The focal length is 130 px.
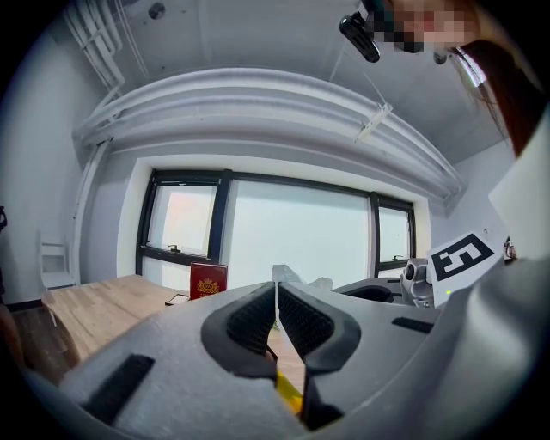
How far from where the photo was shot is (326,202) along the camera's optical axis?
130.5cm

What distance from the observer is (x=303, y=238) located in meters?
1.22

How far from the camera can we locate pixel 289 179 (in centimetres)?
126.3

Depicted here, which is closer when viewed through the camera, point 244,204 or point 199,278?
point 199,278

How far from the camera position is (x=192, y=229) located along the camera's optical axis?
3.803 feet

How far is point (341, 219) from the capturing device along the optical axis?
129.0 cm

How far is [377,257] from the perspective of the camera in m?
1.19

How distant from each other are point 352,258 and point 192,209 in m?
1.75

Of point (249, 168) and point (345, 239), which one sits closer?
point (249, 168)

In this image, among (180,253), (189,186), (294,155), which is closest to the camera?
(294,155)

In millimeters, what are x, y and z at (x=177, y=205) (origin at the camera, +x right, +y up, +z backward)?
(-1027, 138, -1178)

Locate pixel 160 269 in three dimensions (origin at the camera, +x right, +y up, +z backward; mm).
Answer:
(-1196, -529, -1041)

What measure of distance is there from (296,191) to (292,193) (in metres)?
0.05

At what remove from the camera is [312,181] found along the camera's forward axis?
4.197 ft

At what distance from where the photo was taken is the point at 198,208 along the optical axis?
1194 millimetres

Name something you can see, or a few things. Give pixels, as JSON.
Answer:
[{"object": "paper", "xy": [292, 276]}]

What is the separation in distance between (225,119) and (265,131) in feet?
1.08

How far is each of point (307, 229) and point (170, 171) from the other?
5.268ft
